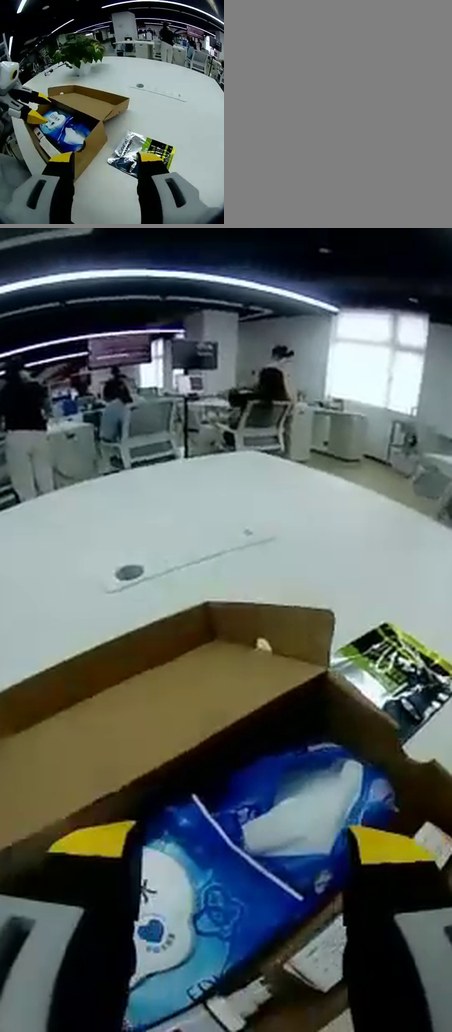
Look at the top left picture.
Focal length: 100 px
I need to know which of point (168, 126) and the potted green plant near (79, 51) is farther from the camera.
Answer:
the potted green plant near (79, 51)
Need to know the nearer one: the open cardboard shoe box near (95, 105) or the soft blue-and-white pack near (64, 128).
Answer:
the soft blue-and-white pack
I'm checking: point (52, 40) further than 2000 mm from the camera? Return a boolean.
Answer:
true
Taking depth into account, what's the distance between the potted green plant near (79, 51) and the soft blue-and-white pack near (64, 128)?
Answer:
51.9 cm
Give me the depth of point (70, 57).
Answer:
54.3 cm
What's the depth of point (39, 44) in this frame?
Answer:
358.9 cm
